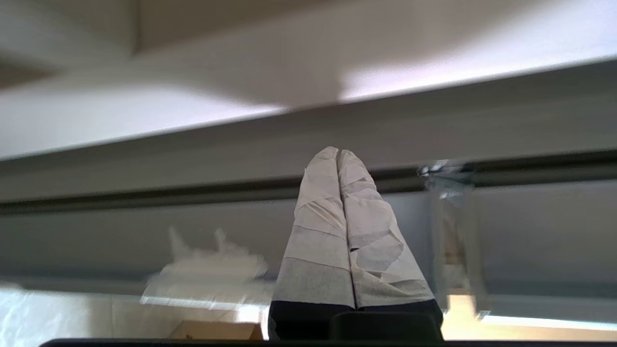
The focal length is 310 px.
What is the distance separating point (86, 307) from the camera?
1.127 m

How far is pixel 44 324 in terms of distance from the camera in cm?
100.6

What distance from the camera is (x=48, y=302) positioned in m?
1.022

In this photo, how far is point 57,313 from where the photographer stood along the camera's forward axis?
1.045m
